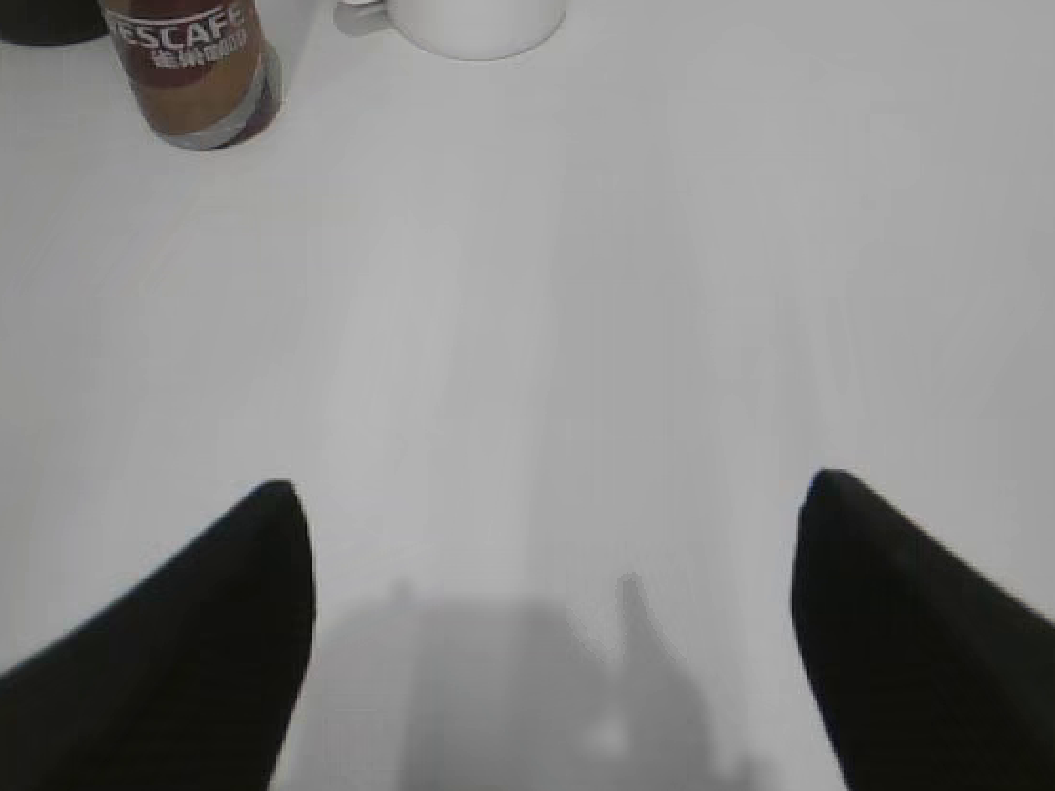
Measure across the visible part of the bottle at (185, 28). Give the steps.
True span ≈ 5.0 cm
Opposite edges: (119, 51), (255, 5)
Span in the image = sqrt((255 - 119)^2 + (51 - 5)^2) = 144 px
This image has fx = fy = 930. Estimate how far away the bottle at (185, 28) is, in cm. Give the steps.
Depth = focal length * true span / span in the image = 930 * 5.0 / 144 = 32.3 cm
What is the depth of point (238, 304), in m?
0.330
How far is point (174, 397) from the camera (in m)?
0.306
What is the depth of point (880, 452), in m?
0.306
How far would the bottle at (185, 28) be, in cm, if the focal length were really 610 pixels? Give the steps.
Depth = focal length * true span / span in the image = 610 * 5.0 / 144 = 21.2 cm
